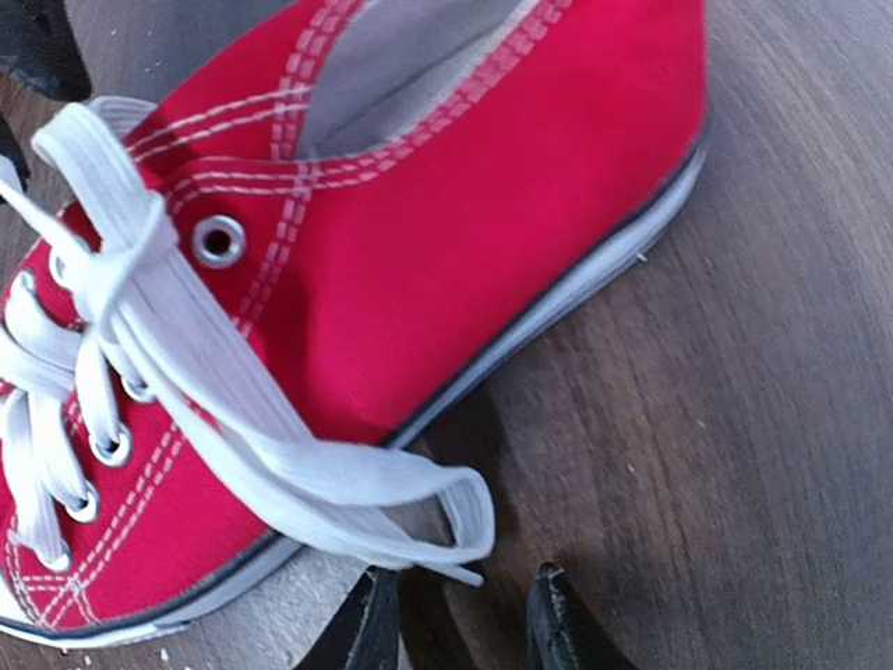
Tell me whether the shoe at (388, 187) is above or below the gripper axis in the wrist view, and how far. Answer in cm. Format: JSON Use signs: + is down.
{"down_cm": -7.8}
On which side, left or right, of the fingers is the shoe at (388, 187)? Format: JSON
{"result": "left"}
